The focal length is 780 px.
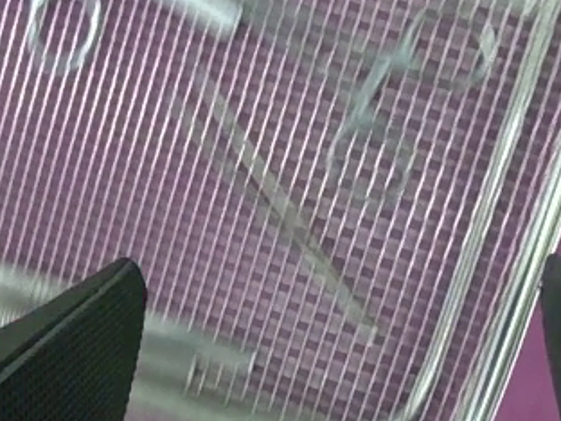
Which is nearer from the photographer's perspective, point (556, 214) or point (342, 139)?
point (556, 214)

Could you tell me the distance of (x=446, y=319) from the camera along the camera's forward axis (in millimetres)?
251

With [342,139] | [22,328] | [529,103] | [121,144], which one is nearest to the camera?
[22,328]

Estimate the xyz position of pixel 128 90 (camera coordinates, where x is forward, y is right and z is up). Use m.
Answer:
(0.282, -0.054, 0.043)

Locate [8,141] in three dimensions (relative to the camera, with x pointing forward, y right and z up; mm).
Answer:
(299, -102, 26)

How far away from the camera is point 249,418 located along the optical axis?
0.28m

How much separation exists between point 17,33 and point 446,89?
0.530ft

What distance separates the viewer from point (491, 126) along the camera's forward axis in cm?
24.2

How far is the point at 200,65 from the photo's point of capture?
273 mm

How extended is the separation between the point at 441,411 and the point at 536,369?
3.4 cm

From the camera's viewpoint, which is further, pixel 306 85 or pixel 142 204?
pixel 142 204

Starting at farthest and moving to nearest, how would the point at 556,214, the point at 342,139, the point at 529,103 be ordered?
the point at 342,139
the point at 529,103
the point at 556,214

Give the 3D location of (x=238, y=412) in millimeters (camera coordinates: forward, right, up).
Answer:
(278, -14, -71)

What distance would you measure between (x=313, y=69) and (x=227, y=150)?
4.1 cm

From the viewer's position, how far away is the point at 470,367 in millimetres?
250

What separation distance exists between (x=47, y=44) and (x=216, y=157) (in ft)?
0.26

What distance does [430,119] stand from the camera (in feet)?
0.81

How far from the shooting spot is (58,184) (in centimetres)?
29.5

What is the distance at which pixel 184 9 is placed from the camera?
272 mm

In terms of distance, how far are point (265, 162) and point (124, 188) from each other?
0.05m

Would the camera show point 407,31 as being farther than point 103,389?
Yes

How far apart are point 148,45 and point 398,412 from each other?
0.503ft

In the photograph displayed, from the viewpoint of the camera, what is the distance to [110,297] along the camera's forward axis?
0.13 meters
